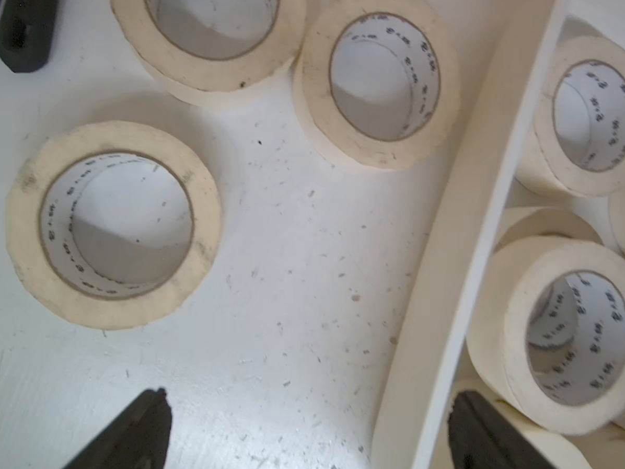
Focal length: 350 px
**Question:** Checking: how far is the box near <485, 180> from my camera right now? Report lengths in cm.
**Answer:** Roughly 19.9 cm.

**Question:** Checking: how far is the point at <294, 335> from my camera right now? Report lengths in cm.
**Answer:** Roughly 26.2 cm.

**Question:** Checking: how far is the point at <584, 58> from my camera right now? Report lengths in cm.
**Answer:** Roughly 25.9 cm.

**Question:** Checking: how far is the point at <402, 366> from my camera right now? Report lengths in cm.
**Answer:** Roughly 24.1 cm.

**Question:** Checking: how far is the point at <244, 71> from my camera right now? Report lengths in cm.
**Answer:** Roughly 20.8 cm.

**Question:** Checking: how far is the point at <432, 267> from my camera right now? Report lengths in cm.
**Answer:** Roughly 24.0 cm.

